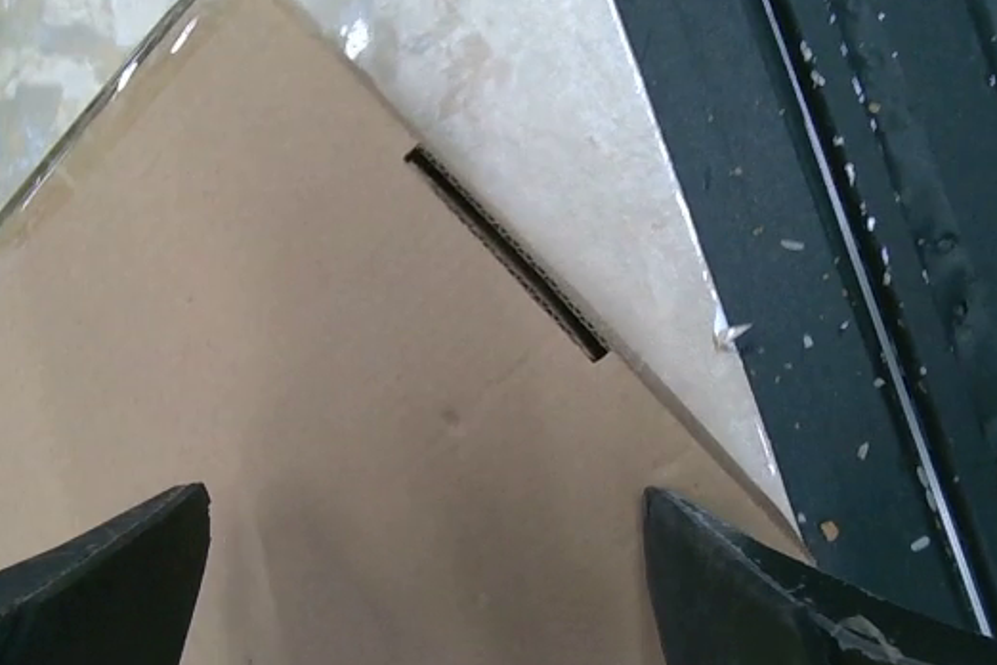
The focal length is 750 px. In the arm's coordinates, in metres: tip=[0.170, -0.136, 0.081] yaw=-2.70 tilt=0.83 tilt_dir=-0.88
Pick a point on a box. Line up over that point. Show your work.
Box: pixel (243, 291)
Spot straight below the gripper: (436, 496)
Gap right in the image ~ -0.043 m
Gap up in the image ~ 0.044 m
Image right, in the arm's axes = (cos(yaw), sin(yaw)) = (cos(-2.70), sin(-2.70)) = (-0.904, -0.427)
Image up, in the arm's axes = (-sin(yaw), cos(yaw)) = (0.427, -0.904)
Move = gap right * image right + gap up * image up = -0.043 * (-0.904, -0.427) + 0.044 * (0.427, -0.904) = (0.058, -0.021) m
New position = tip + move = (0.170, -0.136) + (0.058, -0.021) = (0.228, -0.157) m
Length of the move = sqrt(0.058**2 + (-0.021)**2) = 0.062 m
Lined up before moving (within 0.02 m)? 0.062 >= 0.02, so no
